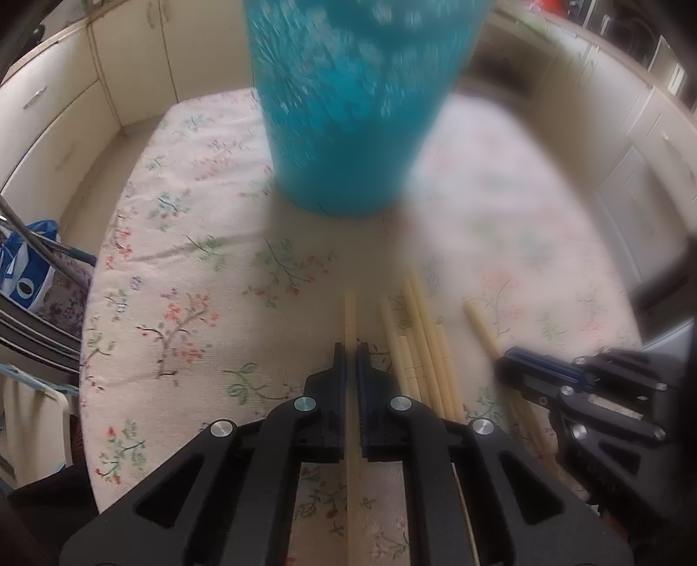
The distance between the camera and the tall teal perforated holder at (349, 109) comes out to 102 mm.
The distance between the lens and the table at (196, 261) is 150 mm.
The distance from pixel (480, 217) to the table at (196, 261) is 213 mm.
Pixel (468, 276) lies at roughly 169 mm from the camera.
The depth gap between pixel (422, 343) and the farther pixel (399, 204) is 50 mm.
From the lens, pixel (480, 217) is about 196 mm away.
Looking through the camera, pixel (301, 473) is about 105 mm away.
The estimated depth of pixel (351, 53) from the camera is 75 mm.
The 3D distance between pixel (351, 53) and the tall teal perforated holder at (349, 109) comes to 29 mm.
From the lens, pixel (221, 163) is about 192 mm away.
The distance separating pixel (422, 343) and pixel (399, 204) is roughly 104 mm.
